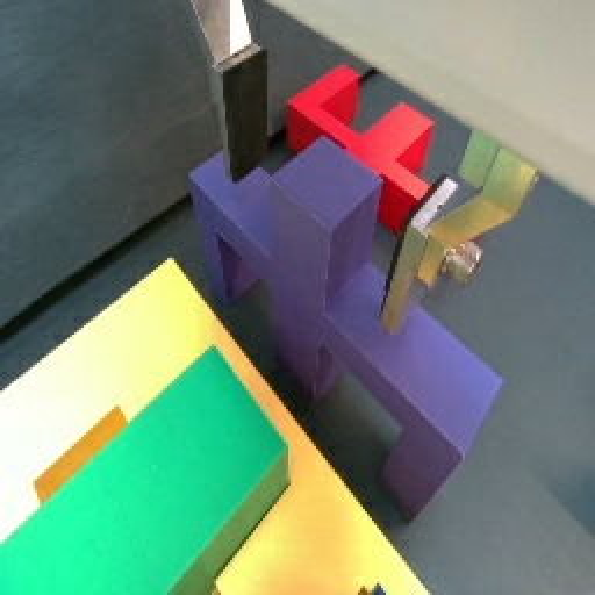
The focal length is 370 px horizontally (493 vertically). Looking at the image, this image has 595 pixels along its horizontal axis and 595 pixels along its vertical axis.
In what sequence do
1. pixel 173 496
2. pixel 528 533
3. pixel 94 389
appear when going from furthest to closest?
pixel 528 533
pixel 94 389
pixel 173 496

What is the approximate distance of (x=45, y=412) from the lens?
5.48 inches

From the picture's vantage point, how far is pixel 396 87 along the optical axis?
357 mm

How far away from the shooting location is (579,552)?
0.167 meters

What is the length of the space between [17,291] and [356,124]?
0.274 meters

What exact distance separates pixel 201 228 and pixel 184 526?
13.7cm

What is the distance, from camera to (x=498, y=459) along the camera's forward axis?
0.613 ft

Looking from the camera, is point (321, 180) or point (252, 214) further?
point (252, 214)

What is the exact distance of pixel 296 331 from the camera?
17.4cm

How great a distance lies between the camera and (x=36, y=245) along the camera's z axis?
0.218 m

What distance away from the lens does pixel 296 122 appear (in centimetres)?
28.7

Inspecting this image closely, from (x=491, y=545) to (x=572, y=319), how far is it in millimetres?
129

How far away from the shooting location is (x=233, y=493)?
0.100m

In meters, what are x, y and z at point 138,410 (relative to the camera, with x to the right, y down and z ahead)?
(-0.059, 0.032, 0.140)

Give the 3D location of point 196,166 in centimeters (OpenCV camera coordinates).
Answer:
(-6.9, -7.4, 26.7)

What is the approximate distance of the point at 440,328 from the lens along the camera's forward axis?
0.471 feet

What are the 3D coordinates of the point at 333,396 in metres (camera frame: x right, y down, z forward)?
(0.024, 0.040, 0.204)

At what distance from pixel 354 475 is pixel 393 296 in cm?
8.3

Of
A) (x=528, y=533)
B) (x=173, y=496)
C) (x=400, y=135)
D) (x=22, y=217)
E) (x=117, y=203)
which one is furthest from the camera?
(x=400, y=135)

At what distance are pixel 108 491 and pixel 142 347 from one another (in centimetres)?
6.0

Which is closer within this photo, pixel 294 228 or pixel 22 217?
pixel 294 228

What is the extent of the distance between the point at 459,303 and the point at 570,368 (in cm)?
6.7
